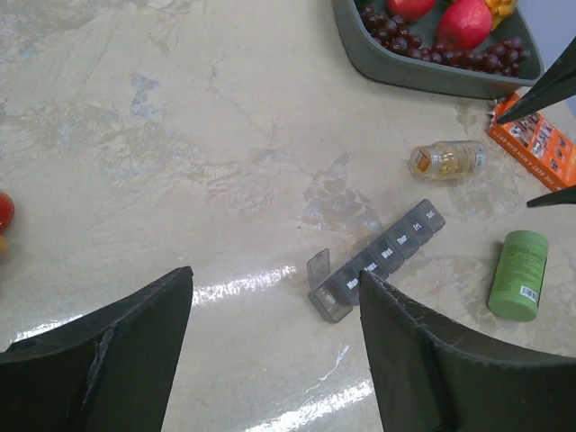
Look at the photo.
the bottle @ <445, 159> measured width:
2in
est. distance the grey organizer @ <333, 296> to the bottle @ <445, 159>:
9in
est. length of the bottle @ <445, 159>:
4in
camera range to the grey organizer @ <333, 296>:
14in
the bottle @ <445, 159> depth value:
17in
